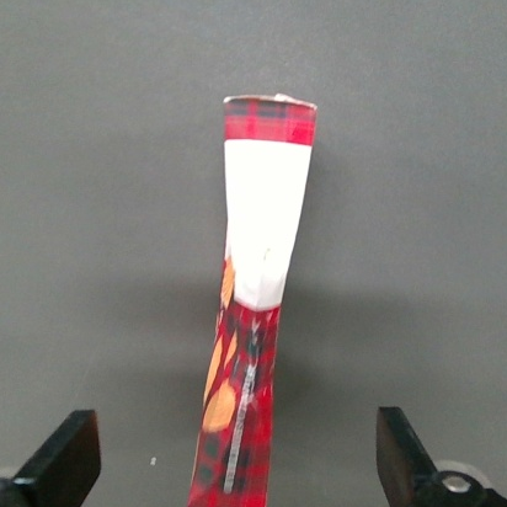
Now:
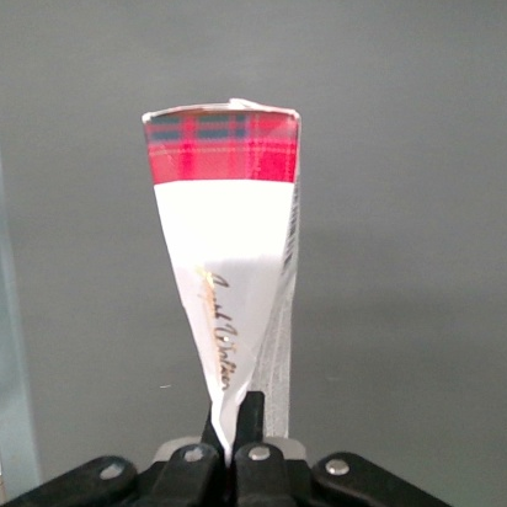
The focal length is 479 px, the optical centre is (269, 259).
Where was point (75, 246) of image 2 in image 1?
[45, 207]
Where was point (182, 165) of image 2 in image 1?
moved
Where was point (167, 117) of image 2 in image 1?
moved
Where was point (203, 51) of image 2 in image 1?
out of view
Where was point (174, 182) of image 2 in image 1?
moved
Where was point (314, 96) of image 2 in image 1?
out of view
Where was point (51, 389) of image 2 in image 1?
out of view
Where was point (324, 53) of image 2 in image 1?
out of view
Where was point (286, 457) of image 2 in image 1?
on the gripper
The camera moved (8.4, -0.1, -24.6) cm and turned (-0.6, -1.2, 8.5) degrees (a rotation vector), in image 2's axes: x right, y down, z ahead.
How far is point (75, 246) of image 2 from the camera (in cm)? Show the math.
Same point in image 1: (45, 207)
Lens distortion: small
Without the rotation = (45, 207) rotated by (0.6, 1.2, -8.5) degrees = (51, 235)
Shift in x = 51 - 75 = -24 px
Pixels from centre = 51 - 269 = -218 px
Depth = (focal length * move right - pixels from centre * move ahead) / shift = (479 * 8.4 - (-218) * (-24.6)) / (-24) = (4023.6 - 5362.8) / (-24) = -1339.2 / (-24) = 55.8 cm
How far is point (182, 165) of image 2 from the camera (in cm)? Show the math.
Same point in image 1: it moved, so can't triangulate
Depth: about 13.2 cm
